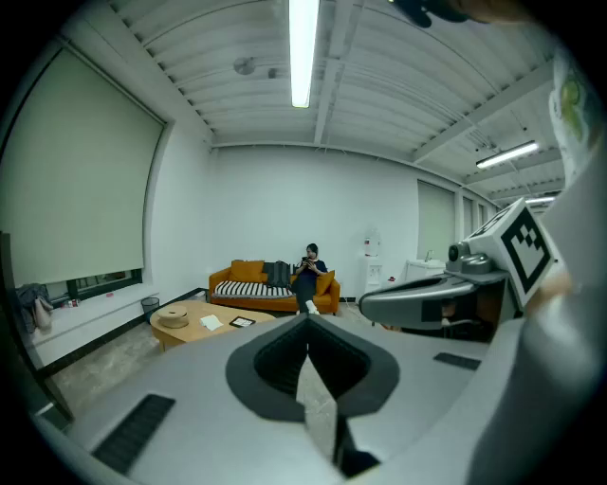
Question: In terms of depth, which comes first from the camera: the spot at (285, 152) or the orange sofa at (270, 304)? Answer in a sentence.
Answer: For the spot at (285, 152) versus the orange sofa at (270, 304), closer to the camera is the orange sofa at (270, 304).

Question: Please estimate how far the spot at (290, 132) lies from the orange sofa at (270, 304). Answer in a sentence.
Answer: The straight-line distance between the spot at (290, 132) and the orange sofa at (270, 304) is 8.6 ft.

Question: Please tell me the depth of the spot at (364, 231) as seen from the camera. Answer in a sentence.
Answer: The depth of the spot at (364, 231) is 7.3 ft.

Question: Calculate the distance from the spot at (364, 231) to the table at (204, 325). Answer in a sentence.
Answer: The Euclidean distance from the spot at (364, 231) to the table at (204, 325) measures 7.7 ft.

Question: Check whether the spot at (290, 132) lies at a greater depth than the table at (204, 325).
Answer: yes

